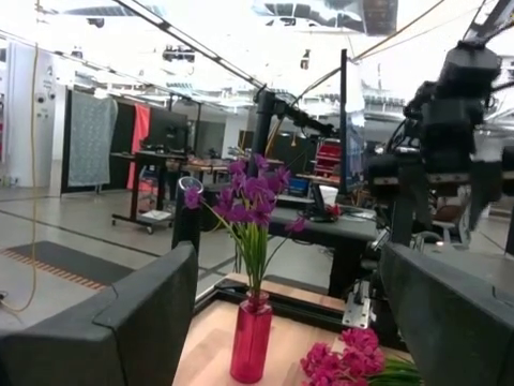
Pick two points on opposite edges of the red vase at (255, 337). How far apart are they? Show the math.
Physical size ≈ 5.2 cm
Opposite edges: (234, 334), (268, 339)
Apparent size = √((268 − 234)² + (339 − 334)²) = 34 px
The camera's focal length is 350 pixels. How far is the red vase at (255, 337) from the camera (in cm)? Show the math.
Depth = focal length × physical size / apparent size = 350 × 5.2 / 34 = 53.5 cm
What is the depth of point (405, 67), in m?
4.345
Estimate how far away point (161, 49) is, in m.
5.273
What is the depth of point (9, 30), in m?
4.908
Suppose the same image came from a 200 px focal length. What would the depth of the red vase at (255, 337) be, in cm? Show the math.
Depth = focal length × physical size / apparent size = 200 × 5.2 / 34 = 30.6 cm
